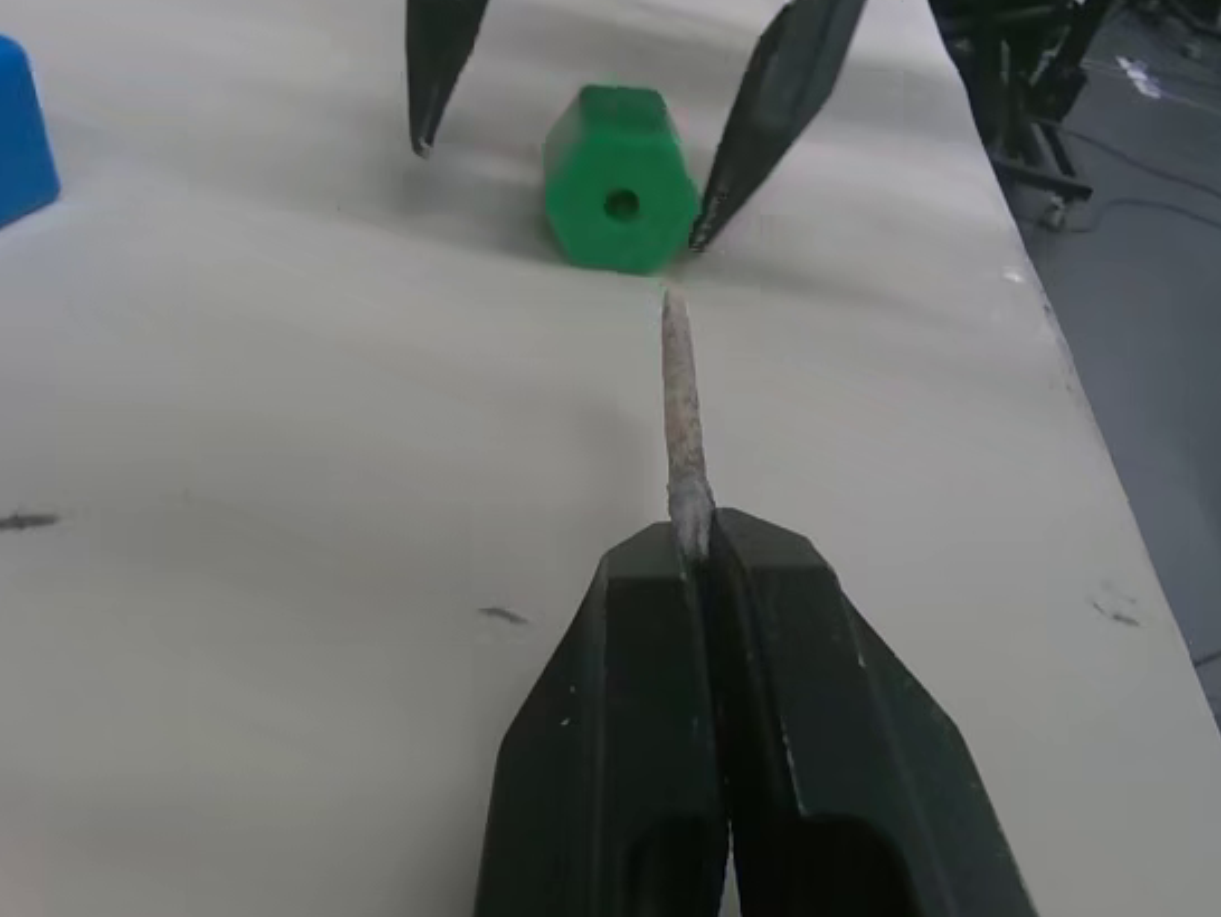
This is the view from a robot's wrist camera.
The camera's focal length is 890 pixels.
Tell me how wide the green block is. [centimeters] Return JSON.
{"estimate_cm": 2.8}

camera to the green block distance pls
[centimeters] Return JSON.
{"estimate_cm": 16.7}

